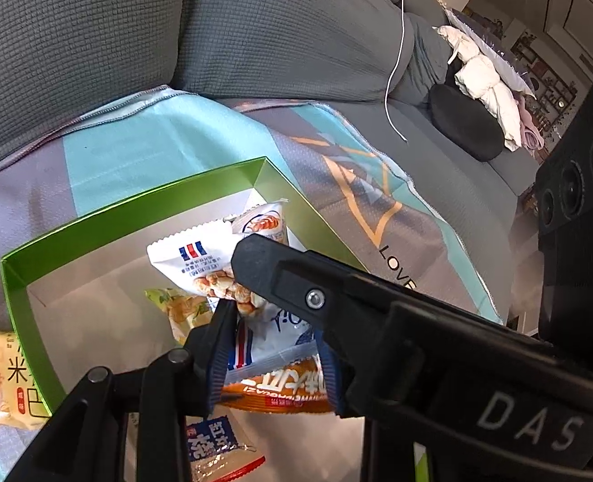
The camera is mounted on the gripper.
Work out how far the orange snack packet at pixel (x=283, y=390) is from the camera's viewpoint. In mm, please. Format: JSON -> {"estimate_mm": 124}
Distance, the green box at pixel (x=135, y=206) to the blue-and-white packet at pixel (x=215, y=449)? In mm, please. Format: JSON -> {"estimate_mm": 156}
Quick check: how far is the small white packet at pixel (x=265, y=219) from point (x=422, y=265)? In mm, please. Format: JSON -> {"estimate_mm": 265}
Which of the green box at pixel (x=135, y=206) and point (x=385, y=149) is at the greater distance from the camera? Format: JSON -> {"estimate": "point (x=385, y=149)"}
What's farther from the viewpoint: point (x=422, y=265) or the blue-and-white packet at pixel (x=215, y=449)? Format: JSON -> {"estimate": "point (x=422, y=265)"}
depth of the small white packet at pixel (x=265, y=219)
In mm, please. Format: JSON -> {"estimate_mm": 123}
